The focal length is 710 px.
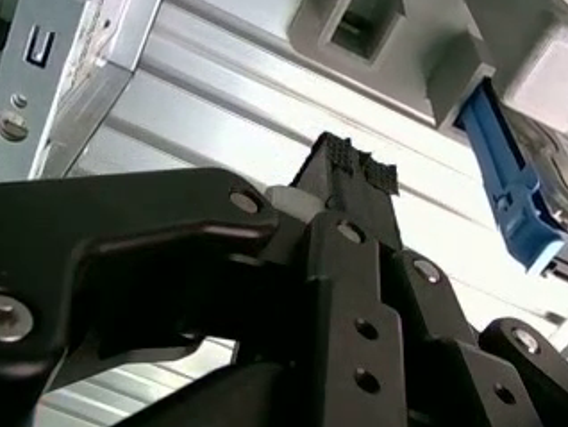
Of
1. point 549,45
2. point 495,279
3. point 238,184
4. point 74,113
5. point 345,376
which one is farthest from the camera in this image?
point 495,279

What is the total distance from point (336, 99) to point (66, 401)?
0.981ft

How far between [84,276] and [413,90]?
11.81 inches

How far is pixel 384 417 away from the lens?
0.257ft

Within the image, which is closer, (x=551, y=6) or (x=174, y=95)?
(x=551, y=6)

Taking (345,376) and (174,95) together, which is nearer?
(345,376)

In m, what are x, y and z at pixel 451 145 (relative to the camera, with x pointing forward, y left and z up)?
(0.384, -0.091, 0.037)

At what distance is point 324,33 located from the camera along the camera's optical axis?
31.2cm

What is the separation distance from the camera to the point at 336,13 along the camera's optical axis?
308 millimetres

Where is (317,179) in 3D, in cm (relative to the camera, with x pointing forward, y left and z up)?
(15.3, -0.7, 0.7)

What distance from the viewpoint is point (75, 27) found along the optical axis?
0.184 meters

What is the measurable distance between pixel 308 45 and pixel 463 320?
0.857 ft

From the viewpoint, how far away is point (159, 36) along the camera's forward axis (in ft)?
1.190

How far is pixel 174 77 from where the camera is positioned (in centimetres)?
37.4

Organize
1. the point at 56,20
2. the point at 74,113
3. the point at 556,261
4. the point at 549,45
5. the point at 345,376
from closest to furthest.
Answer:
the point at 345,376 → the point at 56,20 → the point at 549,45 → the point at 556,261 → the point at 74,113

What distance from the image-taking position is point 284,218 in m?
0.126

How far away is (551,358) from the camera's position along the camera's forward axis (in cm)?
11.5

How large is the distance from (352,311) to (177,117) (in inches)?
12.01

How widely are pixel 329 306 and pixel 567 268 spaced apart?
166 millimetres

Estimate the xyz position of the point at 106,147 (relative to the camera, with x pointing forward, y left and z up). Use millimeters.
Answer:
(398, 99, 37)

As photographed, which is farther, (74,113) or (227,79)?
(227,79)

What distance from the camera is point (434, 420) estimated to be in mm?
95

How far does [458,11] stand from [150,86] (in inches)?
6.36
